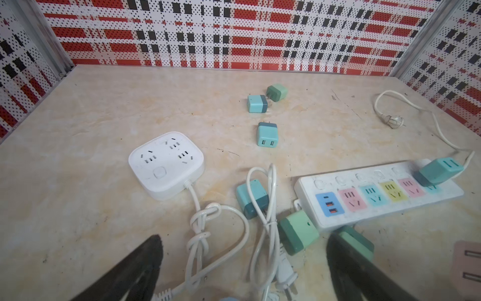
**Question:** Which thirds line could the power strip at (343,198) reach without crossing the centre of the frame: left or right?
**Answer:** right

**Question:** If you're looking at the power strip at (343,198) in the image and want to look at the teal cube-shaped charger plug at (268,137) next, which way do you shift your gaze, left or right?
**Answer:** left

**Question:** If a divider were set up midway between the teal cube-shaped charger plug at (268,137) and the white socket block at (166,162), which compartment would the white socket block at (166,162) end up in, from the camera's view: right or left?
**Answer:** left

**Question:** From the camera's view, if a tape measure were pulled out from the white socket block at (166,162) to reach the gripper, which way would it extend, left or right?
**Answer:** right

